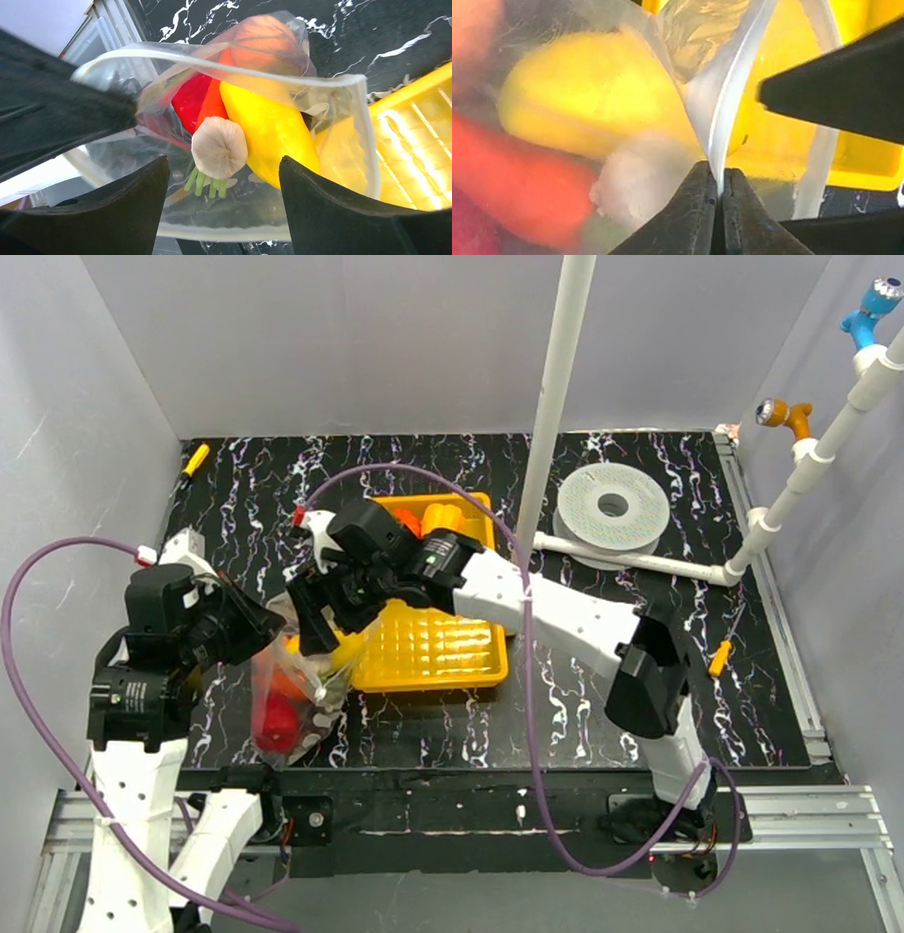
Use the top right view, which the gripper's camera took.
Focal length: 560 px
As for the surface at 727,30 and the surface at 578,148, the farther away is the surface at 578,148.
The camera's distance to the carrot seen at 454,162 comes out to 27 centimeters.
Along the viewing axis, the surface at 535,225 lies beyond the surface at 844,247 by 11 centimeters.
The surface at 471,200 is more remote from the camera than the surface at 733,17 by 11 centimeters.
